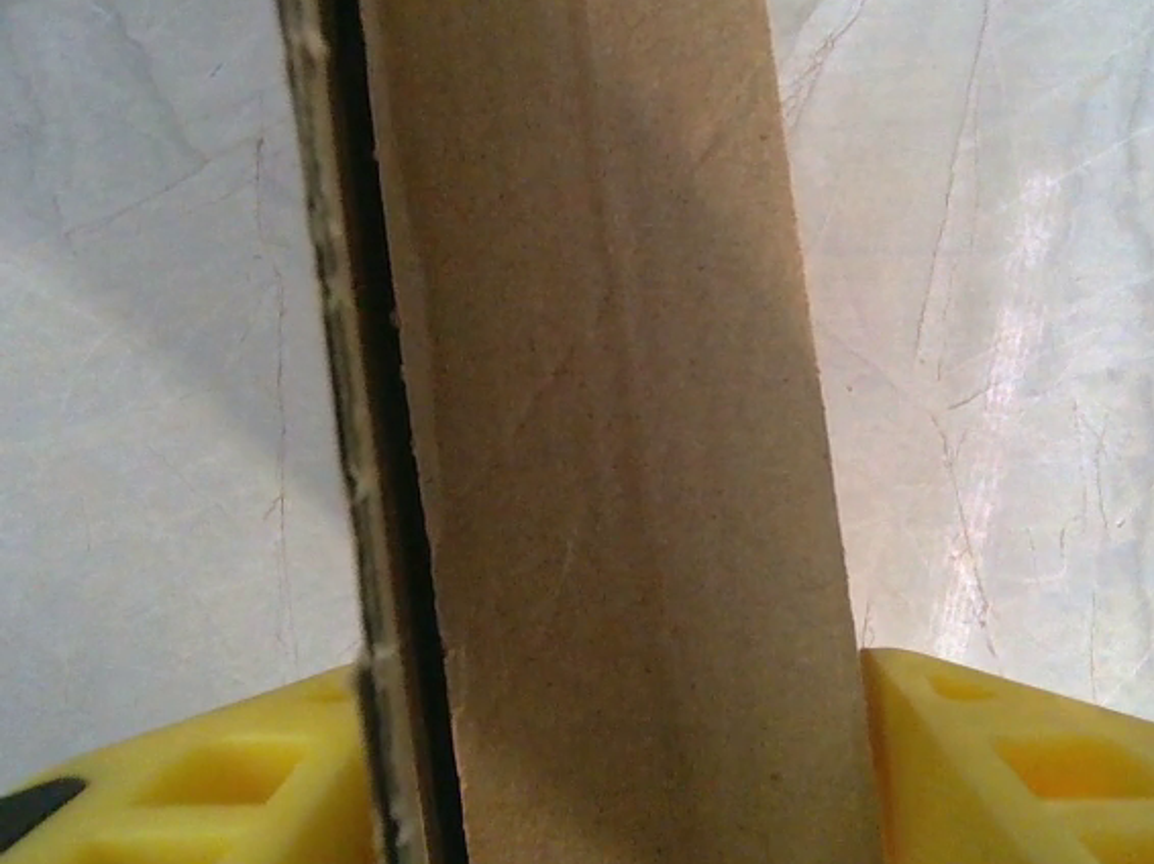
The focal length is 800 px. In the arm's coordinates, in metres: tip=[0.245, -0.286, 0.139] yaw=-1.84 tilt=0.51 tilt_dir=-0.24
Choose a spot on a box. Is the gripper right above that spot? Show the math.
Box: at (614, 683)
Going straight down, the gripper lands at: (647, 694)
Offset right in the image ≈ -0.002 m
Offset up in the image ≈ 0.008 m
Image right, in the arm's axes = (cos(yaw), sin(yaw)) = (cos(-1.84), sin(-1.84)) = (-0.266, -0.964)
Image up, in the arm's axes = (-sin(yaw), cos(yaw)) = (0.964, -0.266)
Move = offset right * image right + offset up * image up = -0.002 * (-0.266, -0.964) + 0.008 * (0.964, -0.266) = (0.008, 0.000) m
New position = tip + move = (0.245, -0.286) + (0.008, 0.000) = (0.253, -0.286) m
Length of the move = sqrt(0.008^2 + 0.000^2) = 0.008 m
Lined up (within 0.02 m)? 0.008 < 0.02, so yes
